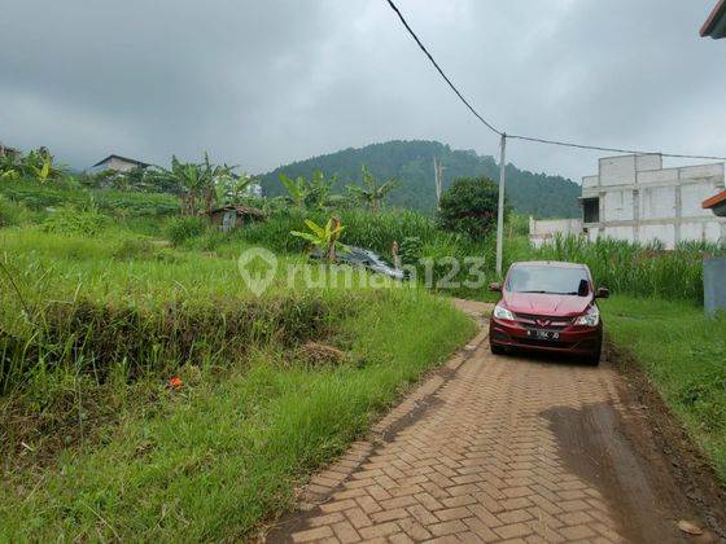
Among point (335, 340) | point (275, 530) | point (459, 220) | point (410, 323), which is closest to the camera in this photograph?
point (275, 530)

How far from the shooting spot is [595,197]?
1452 inches

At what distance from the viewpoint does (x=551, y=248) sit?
19164mm

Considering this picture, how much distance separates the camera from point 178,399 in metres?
3.96

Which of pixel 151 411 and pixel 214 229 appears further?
pixel 214 229

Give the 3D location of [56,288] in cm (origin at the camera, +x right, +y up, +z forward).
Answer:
(-282, -15, 422)

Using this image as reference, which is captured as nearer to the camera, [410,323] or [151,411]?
[151,411]

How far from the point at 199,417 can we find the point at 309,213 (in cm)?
1974

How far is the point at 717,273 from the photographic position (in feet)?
31.2

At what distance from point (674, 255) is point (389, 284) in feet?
41.8

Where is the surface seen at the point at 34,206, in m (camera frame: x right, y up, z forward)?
(-16.97, 3.38, 23.70)

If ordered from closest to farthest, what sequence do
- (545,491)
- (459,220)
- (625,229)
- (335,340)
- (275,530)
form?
(275,530), (545,491), (335,340), (459,220), (625,229)

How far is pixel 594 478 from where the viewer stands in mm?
3462

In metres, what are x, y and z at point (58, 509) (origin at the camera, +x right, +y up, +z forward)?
(-1.65, -1.29, 2.50)

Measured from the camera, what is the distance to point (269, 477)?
2990 millimetres

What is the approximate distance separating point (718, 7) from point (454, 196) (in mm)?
13395

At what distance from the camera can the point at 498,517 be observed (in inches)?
113

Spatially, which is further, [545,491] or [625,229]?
[625,229]

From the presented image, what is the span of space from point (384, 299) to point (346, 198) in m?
22.6

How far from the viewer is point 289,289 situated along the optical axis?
6524mm

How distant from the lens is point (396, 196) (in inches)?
2421

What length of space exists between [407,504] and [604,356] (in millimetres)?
6405

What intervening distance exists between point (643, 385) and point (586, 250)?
528 inches
